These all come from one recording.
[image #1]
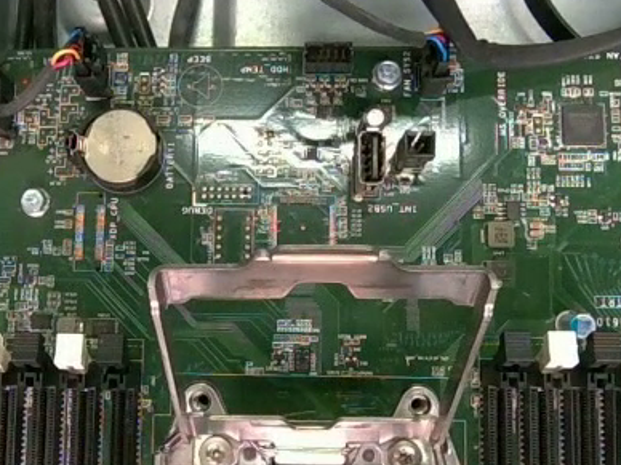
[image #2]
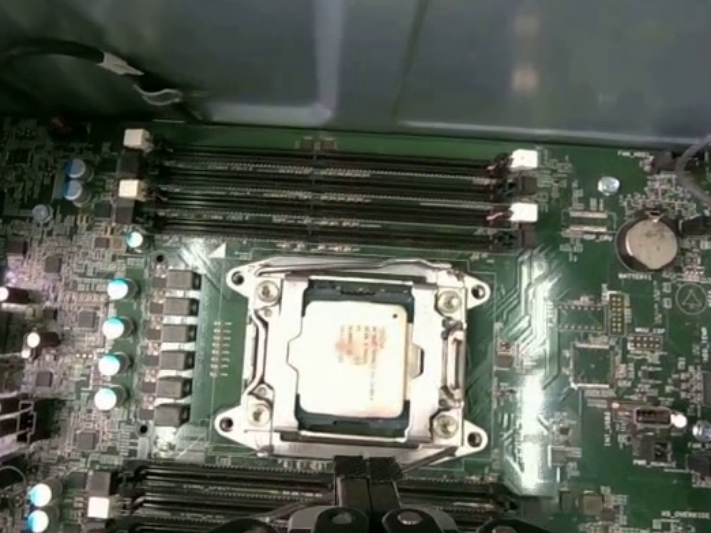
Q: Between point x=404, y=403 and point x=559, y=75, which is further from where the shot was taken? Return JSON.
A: {"answer": "point x=404, y=403"}
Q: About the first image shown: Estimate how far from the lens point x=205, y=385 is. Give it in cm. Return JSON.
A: {"answer_cm": 15.9}
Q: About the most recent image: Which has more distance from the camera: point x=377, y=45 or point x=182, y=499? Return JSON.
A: {"answer": "point x=182, y=499"}
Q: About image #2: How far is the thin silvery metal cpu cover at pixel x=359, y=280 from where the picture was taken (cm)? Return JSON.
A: {"answer_cm": 20.8}
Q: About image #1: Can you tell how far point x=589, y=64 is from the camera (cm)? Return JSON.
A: {"answer_cm": 18.0}
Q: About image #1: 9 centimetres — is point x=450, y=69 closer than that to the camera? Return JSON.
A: {"answer": false}
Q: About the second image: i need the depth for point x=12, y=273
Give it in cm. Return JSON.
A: {"answer_cm": 20.7}
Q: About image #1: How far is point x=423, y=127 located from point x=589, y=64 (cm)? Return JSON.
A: {"answer_cm": 4.8}
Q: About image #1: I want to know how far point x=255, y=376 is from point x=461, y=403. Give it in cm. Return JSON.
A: {"answer_cm": 5.3}
